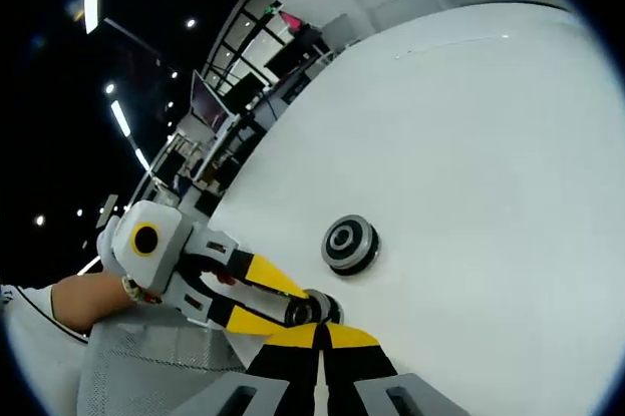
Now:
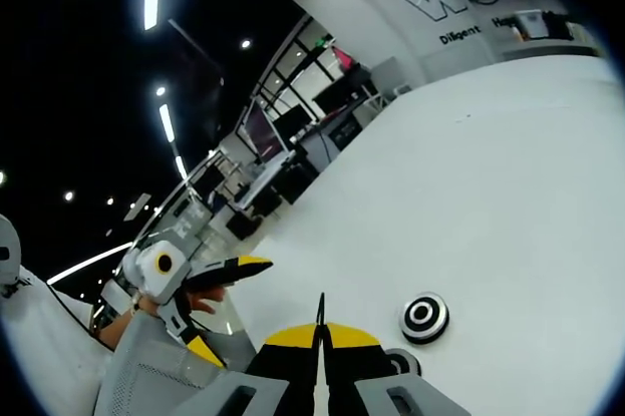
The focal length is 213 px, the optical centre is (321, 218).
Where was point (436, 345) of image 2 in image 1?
[364, 275]
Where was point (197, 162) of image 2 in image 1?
[157, 151]
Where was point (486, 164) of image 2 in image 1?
[421, 88]
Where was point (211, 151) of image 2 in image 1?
[169, 137]
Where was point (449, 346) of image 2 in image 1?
[380, 276]
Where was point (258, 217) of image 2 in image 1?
[224, 191]
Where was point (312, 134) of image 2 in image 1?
[265, 99]
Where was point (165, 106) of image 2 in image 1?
[116, 102]
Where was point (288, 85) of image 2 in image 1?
[239, 56]
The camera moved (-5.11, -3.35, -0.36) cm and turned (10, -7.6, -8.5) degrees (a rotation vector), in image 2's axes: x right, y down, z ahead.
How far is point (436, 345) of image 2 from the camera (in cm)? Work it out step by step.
Same point in image 1: (364, 275)
Lens distortion: too large to triangulate
Estimated depth ≈ 13.2 cm
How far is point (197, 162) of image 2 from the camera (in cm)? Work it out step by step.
Same point in image 1: (157, 151)
Lens distortion: too large to triangulate
Estimated depth ≈ 465.9 cm
